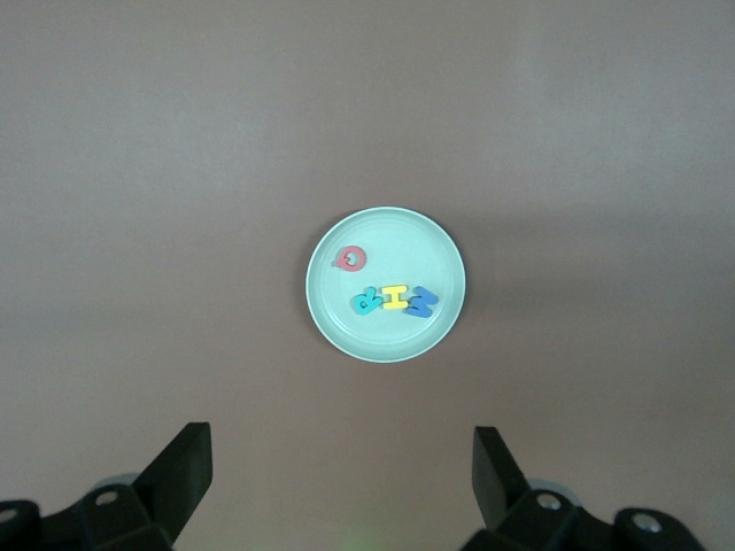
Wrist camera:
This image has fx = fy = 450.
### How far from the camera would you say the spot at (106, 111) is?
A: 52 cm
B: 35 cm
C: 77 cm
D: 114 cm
A

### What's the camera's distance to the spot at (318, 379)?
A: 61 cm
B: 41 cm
A

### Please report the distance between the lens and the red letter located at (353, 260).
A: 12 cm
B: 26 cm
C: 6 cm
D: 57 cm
D

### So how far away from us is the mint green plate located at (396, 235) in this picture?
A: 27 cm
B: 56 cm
B

